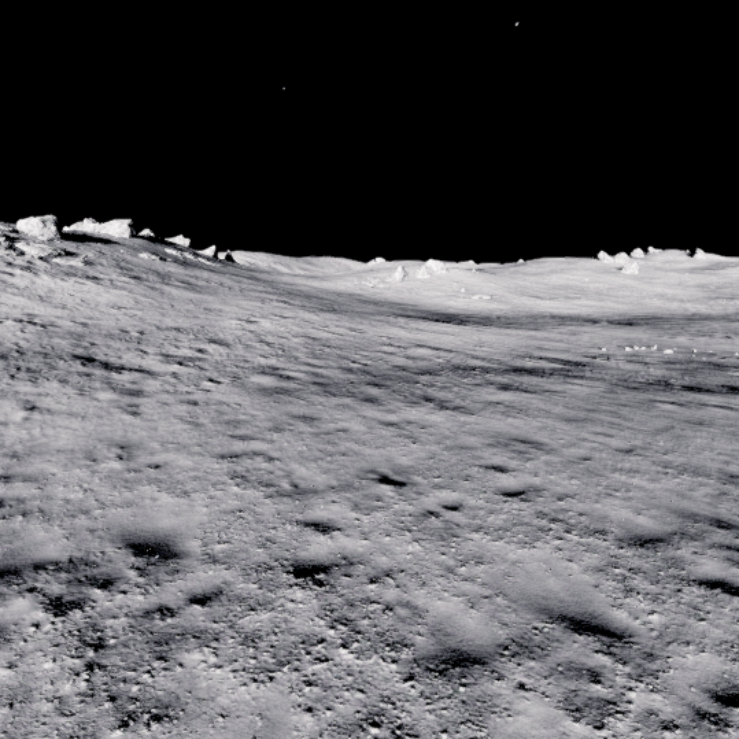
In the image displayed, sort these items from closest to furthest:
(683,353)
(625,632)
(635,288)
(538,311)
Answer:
1. (625,632)
2. (683,353)
3. (538,311)
4. (635,288)

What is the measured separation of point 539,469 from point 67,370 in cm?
1496

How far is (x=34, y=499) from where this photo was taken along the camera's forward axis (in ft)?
25.2

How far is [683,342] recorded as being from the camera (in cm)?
2938

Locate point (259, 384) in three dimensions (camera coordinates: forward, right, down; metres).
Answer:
(14.70, -3.57, 0.48)

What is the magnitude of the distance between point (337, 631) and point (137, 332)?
1996 centimetres

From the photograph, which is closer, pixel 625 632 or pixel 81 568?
pixel 625 632

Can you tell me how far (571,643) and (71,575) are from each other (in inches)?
245

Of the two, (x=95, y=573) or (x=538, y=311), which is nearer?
(x=95, y=573)

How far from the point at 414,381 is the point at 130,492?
393 inches

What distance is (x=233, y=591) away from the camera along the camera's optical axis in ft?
18.6

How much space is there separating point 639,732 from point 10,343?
22.0 meters

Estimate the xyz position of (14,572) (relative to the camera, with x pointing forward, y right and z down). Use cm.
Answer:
(597, -454, 260)

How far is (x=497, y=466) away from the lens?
9309 millimetres

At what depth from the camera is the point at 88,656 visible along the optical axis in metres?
4.77

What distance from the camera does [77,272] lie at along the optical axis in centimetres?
3445

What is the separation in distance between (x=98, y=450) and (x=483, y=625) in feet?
27.6

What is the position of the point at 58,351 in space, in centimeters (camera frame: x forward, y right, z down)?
(1735, -1175, -70)

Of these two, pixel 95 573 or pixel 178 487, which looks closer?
pixel 95 573

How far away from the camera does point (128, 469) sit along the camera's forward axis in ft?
28.9

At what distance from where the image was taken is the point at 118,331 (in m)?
21.3

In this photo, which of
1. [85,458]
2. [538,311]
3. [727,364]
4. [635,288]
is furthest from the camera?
[635,288]

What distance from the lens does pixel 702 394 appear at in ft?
51.9
